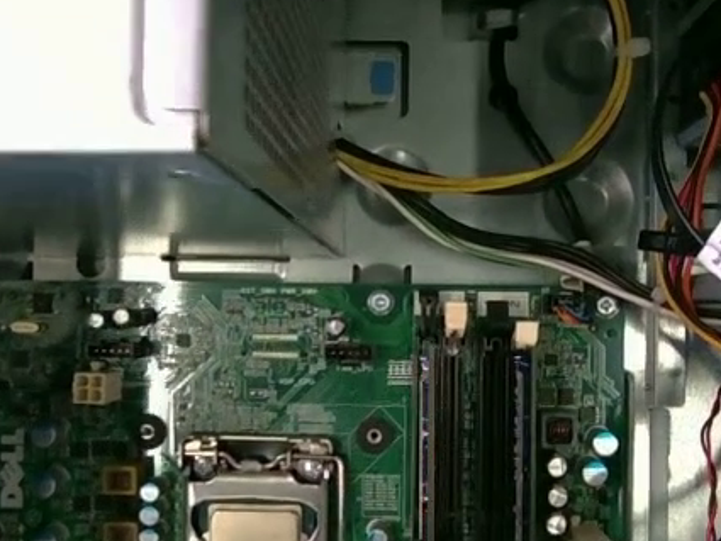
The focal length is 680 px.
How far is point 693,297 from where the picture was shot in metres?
0.188

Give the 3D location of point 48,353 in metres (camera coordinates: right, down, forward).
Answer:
(-0.104, 0.028, 0.226)

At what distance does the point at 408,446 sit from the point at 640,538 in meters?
0.082

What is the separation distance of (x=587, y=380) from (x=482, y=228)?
60mm

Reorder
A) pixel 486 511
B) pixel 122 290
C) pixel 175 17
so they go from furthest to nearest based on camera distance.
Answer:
1. pixel 122 290
2. pixel 486 511
3. pixel 175 17

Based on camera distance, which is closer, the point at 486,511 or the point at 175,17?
the point at 175,17

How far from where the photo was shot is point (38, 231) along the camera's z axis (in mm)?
169

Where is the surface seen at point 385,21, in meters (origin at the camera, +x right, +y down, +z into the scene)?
(0.009, -0.085, 0.235)

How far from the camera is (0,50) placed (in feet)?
0.271

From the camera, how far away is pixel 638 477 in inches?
8.31

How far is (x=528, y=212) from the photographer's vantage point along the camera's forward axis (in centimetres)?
22.2

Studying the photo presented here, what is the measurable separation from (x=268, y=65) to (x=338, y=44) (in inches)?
4.03

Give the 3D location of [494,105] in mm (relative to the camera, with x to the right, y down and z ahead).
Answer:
(45, -55, 229)

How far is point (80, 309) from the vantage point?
0.226 meters

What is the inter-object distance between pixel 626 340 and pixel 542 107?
83 millimetres

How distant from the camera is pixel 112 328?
8.79 inches

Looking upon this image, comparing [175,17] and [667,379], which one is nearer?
[175,17]

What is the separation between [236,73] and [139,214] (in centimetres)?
4.8

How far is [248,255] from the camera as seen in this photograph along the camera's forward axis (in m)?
0.222

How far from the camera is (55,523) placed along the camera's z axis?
222mm

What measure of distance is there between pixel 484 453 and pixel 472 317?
4.2 cm

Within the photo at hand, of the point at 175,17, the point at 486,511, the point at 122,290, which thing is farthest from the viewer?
the point at 122,290

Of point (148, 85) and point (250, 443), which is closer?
point (148, 85)
